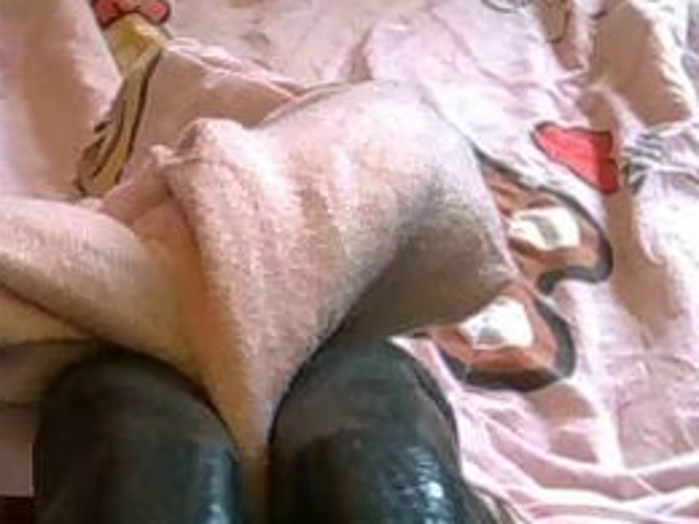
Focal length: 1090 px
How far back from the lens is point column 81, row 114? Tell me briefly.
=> Close to 56.8 cm.
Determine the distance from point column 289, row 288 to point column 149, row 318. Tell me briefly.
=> It's about 1.1 cm.
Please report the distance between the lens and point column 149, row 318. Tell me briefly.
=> 7.9 cm or so.
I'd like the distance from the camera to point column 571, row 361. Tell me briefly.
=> 54.3 cm from the camera.
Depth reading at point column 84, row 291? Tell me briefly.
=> About 7.9 cm.
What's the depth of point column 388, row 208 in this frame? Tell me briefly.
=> About 9.5 cm from the camera.
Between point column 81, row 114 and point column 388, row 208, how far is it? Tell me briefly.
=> I get 50.0 cm.
